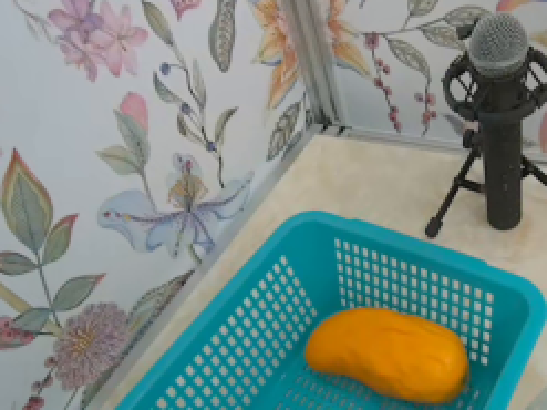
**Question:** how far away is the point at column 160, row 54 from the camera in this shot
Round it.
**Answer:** Depth: 64 cm.

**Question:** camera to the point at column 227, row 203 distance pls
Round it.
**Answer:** It's about 75 cm away.

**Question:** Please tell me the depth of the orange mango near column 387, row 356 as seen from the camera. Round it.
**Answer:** Close to 44 cm.

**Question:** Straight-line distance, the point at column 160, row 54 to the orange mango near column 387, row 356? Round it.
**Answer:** My estimate is 39 cm.

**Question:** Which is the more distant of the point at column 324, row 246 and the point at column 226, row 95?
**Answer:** The point at column 226, row 95.

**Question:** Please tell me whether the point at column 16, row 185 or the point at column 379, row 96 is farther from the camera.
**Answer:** The point at column 379, row 96 is the more distant one.

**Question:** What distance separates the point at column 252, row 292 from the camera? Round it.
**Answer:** Roughly 51 cm from the viewpoint.

